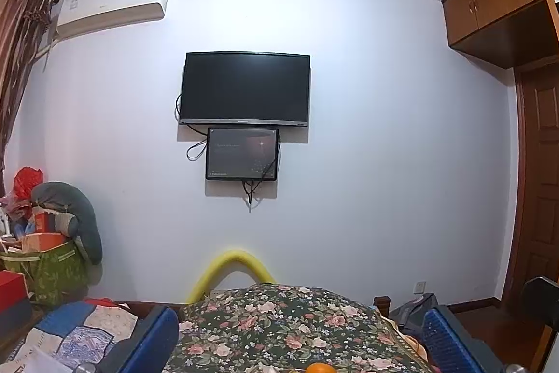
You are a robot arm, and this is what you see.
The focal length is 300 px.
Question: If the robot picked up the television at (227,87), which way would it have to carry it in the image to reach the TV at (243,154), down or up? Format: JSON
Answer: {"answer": "down"}

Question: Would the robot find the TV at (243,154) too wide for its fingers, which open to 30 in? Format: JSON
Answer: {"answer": false}

